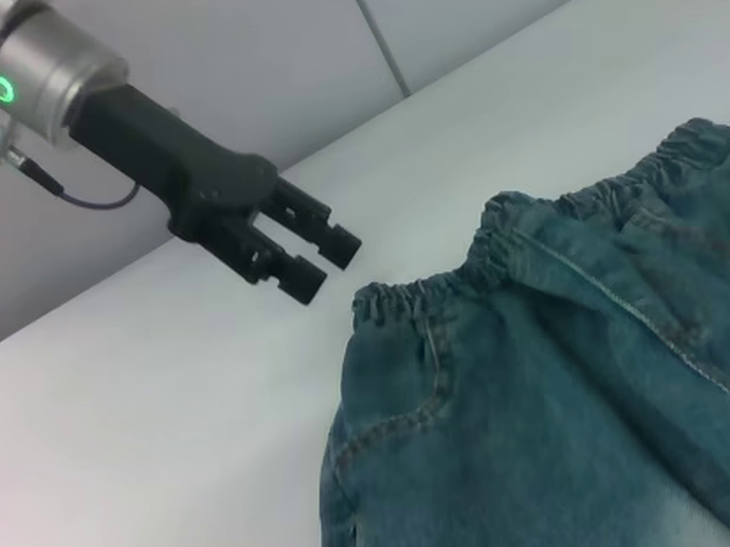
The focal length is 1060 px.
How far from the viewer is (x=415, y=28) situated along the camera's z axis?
0.87 metres

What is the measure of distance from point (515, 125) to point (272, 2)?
21.9 centimetres

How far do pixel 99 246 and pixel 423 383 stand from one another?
17.14 inches

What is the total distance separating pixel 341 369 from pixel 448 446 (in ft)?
0.41

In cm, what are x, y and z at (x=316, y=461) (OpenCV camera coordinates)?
(-2.3, 8.9, 50.8)

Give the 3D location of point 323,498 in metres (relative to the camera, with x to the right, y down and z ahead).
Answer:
(-0.017, 0.097, 0.461)

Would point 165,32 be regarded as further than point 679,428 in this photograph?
Yes

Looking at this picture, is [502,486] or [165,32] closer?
[502,486]

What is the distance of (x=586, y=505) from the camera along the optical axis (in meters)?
0.39

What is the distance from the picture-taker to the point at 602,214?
0.53 meters

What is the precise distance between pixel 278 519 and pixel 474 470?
10.1cm

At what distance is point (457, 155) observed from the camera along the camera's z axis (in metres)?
0.74

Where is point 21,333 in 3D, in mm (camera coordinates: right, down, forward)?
(-260, 46, 839)

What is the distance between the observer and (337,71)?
859 millimetres

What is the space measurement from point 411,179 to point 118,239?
10.17 inches

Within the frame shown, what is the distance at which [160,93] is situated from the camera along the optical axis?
810 mm

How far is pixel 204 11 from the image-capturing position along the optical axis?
0.80 meters

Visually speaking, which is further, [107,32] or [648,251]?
[107,32]

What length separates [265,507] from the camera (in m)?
0.50

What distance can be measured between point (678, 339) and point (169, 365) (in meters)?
0.35

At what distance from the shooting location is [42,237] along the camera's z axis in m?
0.84
